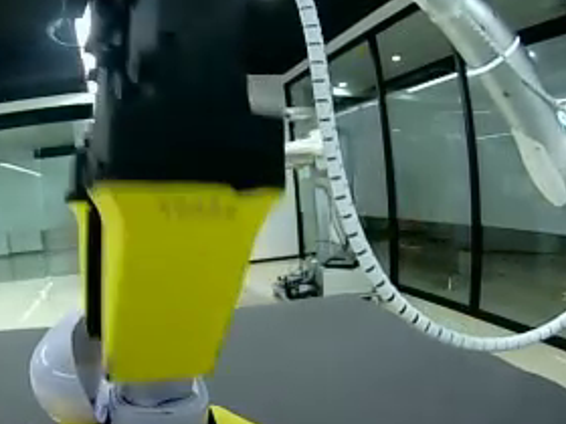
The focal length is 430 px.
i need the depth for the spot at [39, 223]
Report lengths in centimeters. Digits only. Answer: 431.5
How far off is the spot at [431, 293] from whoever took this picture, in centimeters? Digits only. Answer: 308.9
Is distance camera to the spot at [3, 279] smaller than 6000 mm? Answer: yes
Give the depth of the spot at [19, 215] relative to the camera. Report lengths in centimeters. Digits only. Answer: 423.4
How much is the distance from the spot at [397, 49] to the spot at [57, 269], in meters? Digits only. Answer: 4.204
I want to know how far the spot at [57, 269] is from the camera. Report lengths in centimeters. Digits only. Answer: 435.4
